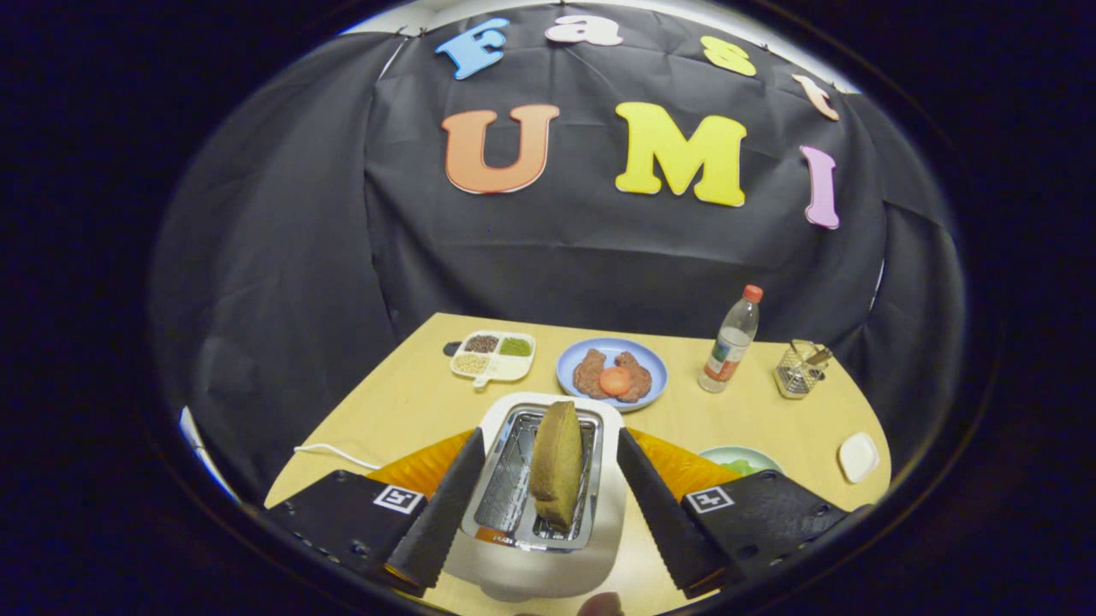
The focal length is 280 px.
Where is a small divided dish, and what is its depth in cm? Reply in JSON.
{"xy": [489, 360], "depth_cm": 53.0}
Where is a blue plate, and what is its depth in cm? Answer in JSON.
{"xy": [610, 345], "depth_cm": 58.3}
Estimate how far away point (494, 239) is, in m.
0.714
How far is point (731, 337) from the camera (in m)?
0.405
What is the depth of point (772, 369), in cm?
50.7
